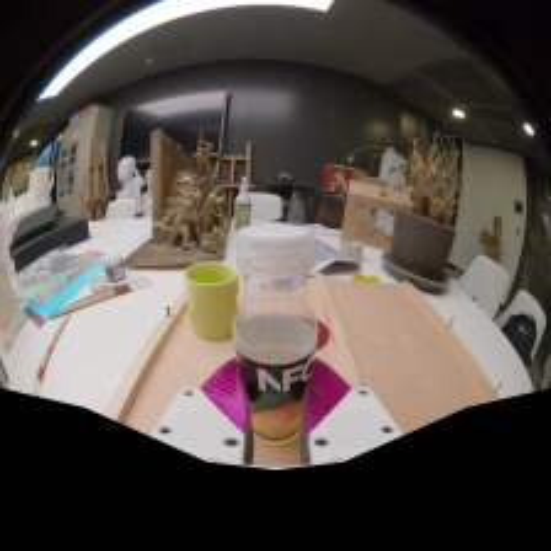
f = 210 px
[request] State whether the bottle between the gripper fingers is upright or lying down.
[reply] The bottle is upright.
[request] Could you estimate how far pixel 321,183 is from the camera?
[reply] about 2.275 m
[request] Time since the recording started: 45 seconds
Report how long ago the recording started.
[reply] The recording started 45 seconds ago.
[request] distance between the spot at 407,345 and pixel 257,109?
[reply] about 2.682 m
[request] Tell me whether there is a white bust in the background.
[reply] Yes, a white bust is visible in the background on the left.
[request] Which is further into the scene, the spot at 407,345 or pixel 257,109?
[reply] pixel 257,109
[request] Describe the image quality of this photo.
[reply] The photo is low in resolution and slightly soft, with strong fisheye distortion and black borders.
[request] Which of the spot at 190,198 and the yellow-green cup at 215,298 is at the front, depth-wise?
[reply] the yellow-green cup
